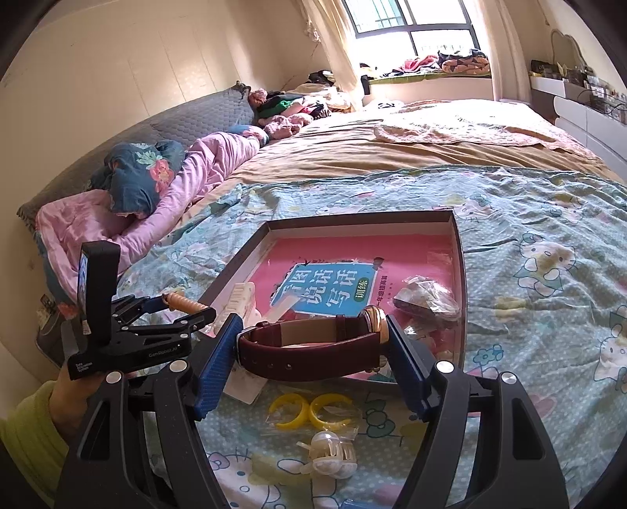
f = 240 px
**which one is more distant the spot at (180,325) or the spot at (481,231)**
The spot at (481,231)

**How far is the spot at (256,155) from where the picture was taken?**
~128.4 cm

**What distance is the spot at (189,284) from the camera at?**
~42.3 cm

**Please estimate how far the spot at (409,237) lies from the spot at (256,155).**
~121.3 cm

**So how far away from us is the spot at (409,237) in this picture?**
~31.4 cm

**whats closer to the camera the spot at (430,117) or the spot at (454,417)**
The spot at (454,417)

